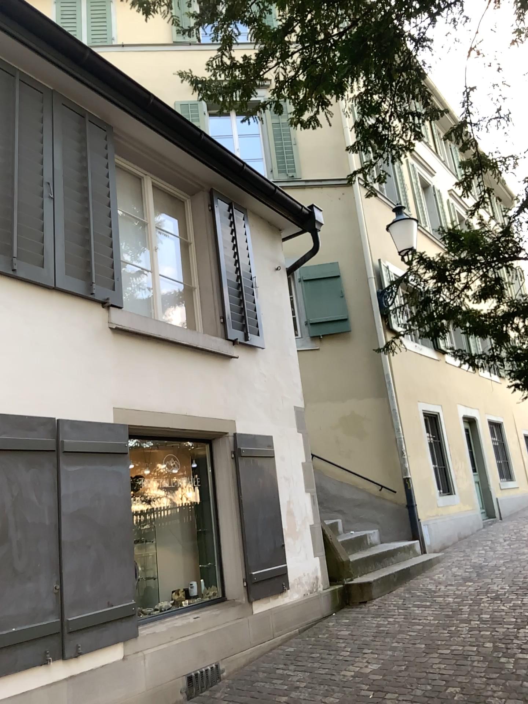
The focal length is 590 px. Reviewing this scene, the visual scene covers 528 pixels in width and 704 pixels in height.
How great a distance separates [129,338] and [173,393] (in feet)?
2.07

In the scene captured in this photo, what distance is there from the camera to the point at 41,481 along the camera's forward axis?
361cm

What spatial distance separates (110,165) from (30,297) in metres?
1.55

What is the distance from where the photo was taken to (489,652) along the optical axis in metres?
4.41

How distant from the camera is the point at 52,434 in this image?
12.3ft

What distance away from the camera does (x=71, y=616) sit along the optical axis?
356cm

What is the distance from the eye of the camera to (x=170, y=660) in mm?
4172

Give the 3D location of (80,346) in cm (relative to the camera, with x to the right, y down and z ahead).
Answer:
(-132, -3, 420)

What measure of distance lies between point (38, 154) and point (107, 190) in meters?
0.66

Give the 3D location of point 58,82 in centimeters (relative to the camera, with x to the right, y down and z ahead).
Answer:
(-156, -201, 445)

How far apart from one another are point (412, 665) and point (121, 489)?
247 cm

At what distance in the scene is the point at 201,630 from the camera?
14.8 ft

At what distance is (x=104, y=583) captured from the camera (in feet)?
12.5

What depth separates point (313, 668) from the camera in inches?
176

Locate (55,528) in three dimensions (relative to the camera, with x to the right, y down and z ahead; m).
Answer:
(-1.29, 1.09, 3.62)

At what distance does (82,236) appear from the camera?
175 inches
